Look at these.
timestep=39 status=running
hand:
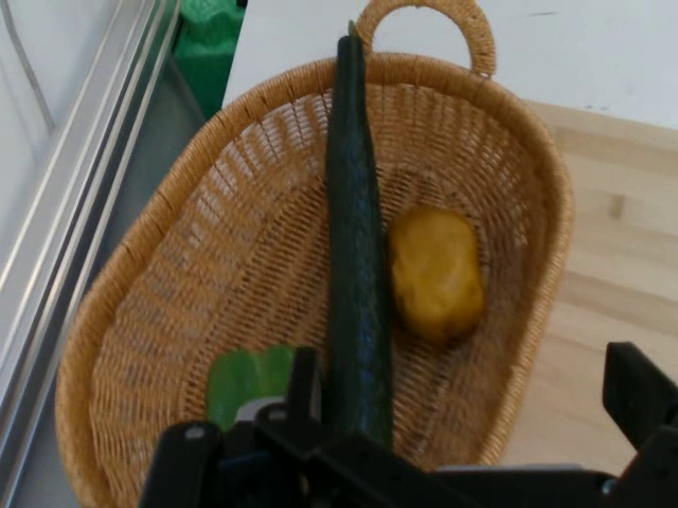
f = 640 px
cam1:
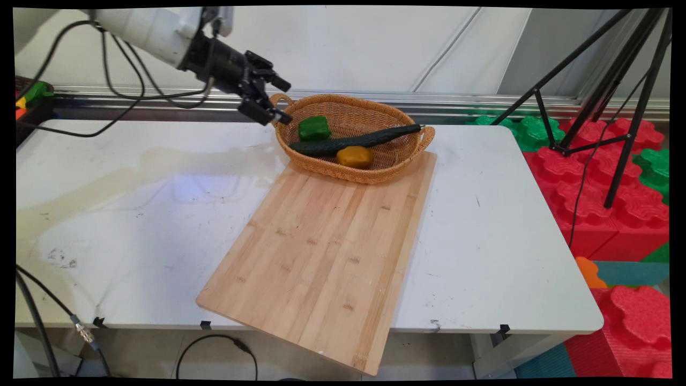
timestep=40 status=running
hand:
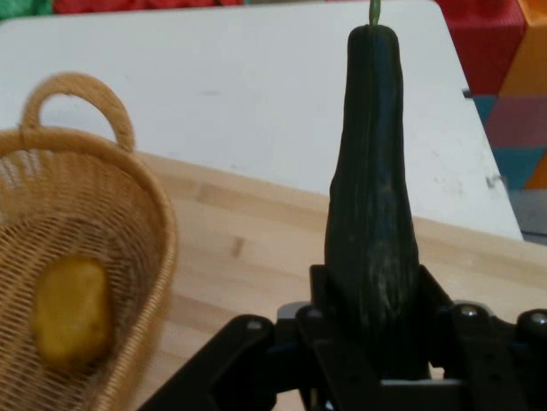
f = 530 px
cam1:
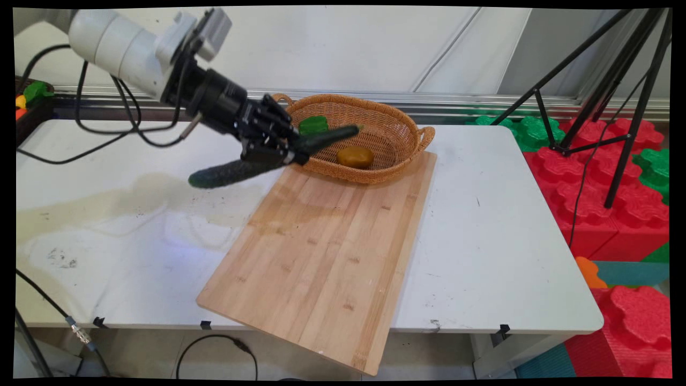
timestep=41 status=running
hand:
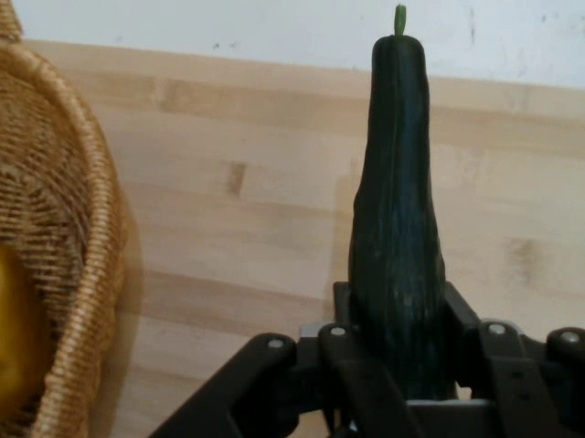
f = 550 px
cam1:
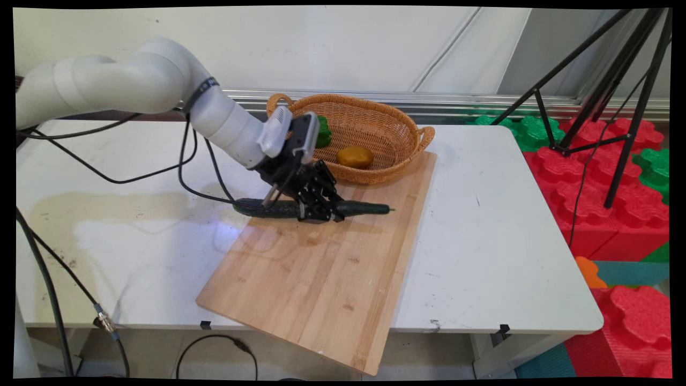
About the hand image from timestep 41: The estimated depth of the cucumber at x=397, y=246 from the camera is 16.6cm.
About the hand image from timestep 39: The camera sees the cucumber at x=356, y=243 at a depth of 40.0cm.
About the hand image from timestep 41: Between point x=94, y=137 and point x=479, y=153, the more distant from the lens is point x=479, y=153.
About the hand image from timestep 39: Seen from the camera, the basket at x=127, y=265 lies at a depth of 41.9cm.
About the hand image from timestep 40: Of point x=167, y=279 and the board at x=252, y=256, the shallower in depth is point x=167, y=279.
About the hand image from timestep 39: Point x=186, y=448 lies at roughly 11.8cm from the camera.
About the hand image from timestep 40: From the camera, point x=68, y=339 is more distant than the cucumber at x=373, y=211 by 20.9cm.
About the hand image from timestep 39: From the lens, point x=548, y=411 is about 38.9cm away.
